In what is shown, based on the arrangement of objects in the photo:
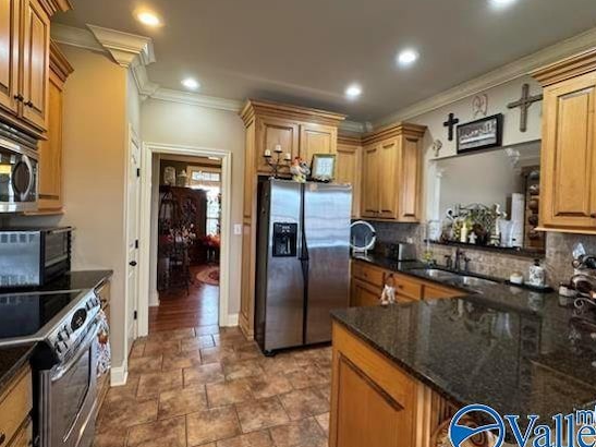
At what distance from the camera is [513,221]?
2.90 metres

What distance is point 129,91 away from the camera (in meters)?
2.67

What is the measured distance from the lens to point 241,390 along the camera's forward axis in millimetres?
2574

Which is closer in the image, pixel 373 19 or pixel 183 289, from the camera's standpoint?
pixel 373 19

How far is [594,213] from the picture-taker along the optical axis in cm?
179

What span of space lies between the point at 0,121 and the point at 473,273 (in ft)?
11.5

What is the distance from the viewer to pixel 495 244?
2943 mm

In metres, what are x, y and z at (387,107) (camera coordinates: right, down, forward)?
(1.11, -1.43, 3.88)

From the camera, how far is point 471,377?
98cm

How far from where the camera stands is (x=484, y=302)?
6.26ft

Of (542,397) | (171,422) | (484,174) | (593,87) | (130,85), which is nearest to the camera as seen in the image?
(542,397)

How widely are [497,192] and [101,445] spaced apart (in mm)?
3687

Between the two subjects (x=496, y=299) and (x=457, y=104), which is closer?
(x=496, y=299)

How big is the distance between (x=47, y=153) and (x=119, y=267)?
94 cm

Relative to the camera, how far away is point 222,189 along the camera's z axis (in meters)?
3.85

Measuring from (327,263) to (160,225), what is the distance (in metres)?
4.32

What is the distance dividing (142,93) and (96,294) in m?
2.22

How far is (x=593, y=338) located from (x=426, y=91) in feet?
8.90

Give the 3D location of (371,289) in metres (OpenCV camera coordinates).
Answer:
(0.84, 0.74, 3.62)

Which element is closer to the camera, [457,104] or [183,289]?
[457,104]

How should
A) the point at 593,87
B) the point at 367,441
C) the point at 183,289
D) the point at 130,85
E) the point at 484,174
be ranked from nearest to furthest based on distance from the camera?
the point at 367,441 → the point at 593,87 → the point at 130,85 → the point at 484,174 → the point at 183,289

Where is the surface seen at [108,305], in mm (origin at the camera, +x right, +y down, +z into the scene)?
(-1437, 623, 2527)

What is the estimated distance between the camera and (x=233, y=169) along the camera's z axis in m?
3.84
